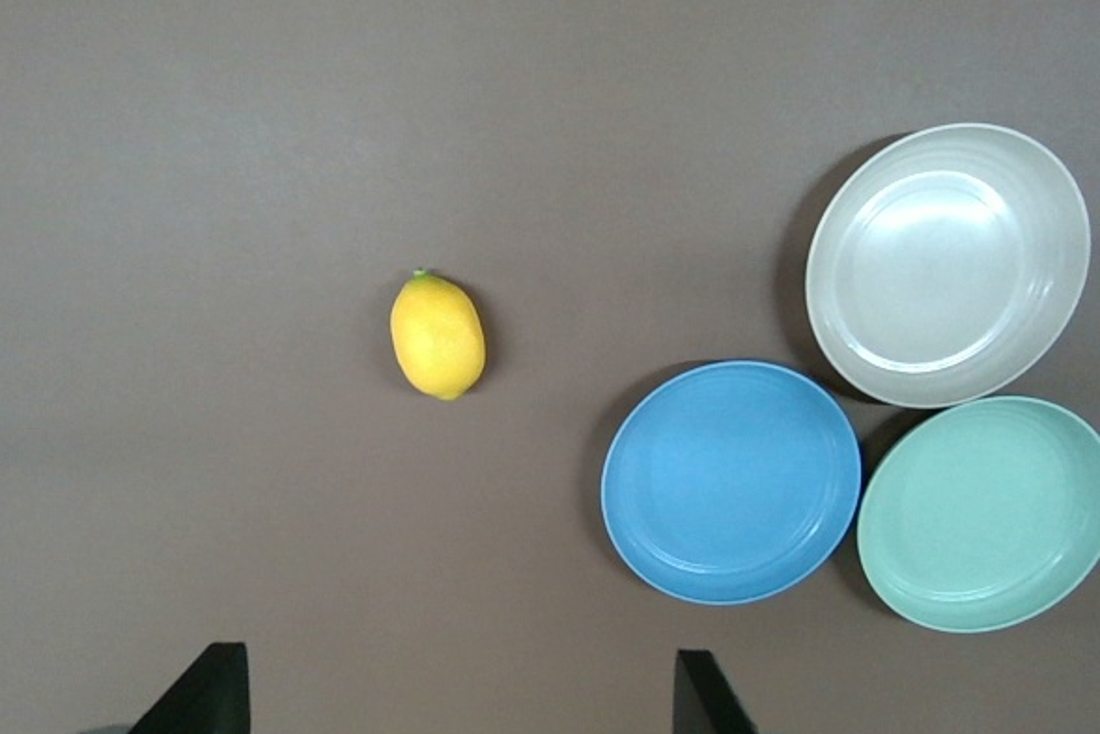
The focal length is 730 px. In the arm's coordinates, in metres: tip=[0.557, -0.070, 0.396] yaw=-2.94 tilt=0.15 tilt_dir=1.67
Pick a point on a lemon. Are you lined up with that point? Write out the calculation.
Lemon: pixel (437, 337)
Going straight down, the gripper lands at: (501, 371)
Offset right in the image ≈ -0.041 m
Offset up in the image ≈ 0.036 m
Image right, in the arm's axes = (cos(yaw), sin(yaw)) = (cos(-2.94), sin(-2.94)) = (-0.980, -0.200)
Image up, in the arm's axes = (-sin(yaw), cos(yaw)) = (0.200, -0.980)
Move = offset right × image right + offset up × image up = -0.041 × (-0.980, -0.200) + 0.036 × (0.200, -0.980) = (0.047, -0.027) m
Goal = tip + move = (0.557, -0.070) + (0.047, -0.027) = (0.604, -0.097) m
Length of the move = √(0.047² + (-0.027)²) = 0.054 m
Lined up (within 0.02 m)? 0.054 ≥ 0.02, so no
